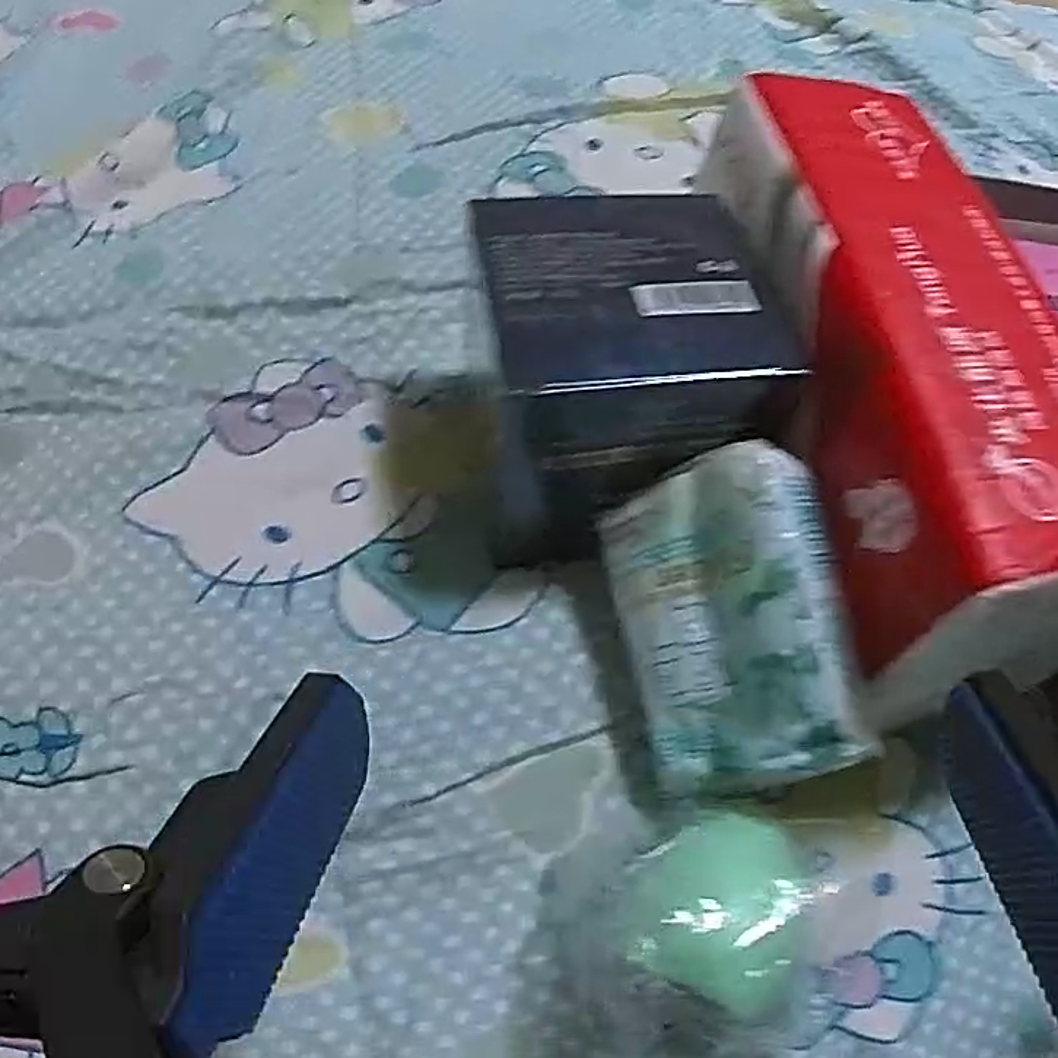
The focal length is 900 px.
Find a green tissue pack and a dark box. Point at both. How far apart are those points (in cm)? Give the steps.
Green tissue pack: pixel (736, 615), depth ≈ 20.0 cm
Dark box: pixel (626, 352), depth ≈ 20.7 cm
Gap in the image plane ≈ 6.5 cm
Depth gap = 20.7 − 20.0 = 0.7 cm
Total distance = √(gap in the image plane² + depth gap²) = √(6.5² + 0.7²) = 6.5 cm
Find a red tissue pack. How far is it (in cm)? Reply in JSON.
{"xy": [940, 374], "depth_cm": 19.6}
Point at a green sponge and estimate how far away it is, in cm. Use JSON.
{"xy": [721, 906], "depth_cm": 16.6}
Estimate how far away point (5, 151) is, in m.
0.265
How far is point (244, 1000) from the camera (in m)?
0.067
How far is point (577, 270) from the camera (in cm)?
22.1
